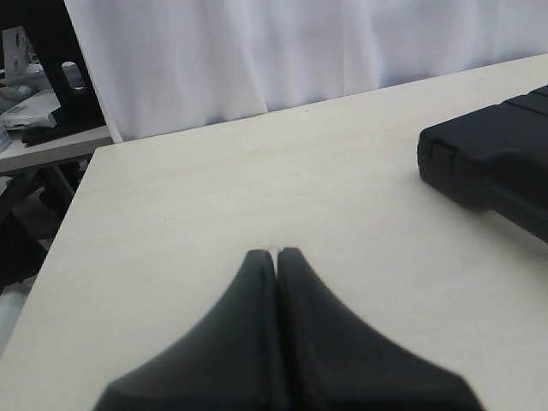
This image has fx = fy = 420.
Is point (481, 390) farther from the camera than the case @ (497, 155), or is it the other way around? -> The case @ (497, 155).
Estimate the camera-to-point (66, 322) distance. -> Roughly 35.9cm.
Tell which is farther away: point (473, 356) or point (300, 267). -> Point (473, 356).
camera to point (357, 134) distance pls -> Roughly 56.4cm.
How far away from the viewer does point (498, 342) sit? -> Roughly 28.5cm.
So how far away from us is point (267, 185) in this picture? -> Roughly 49.2cm.
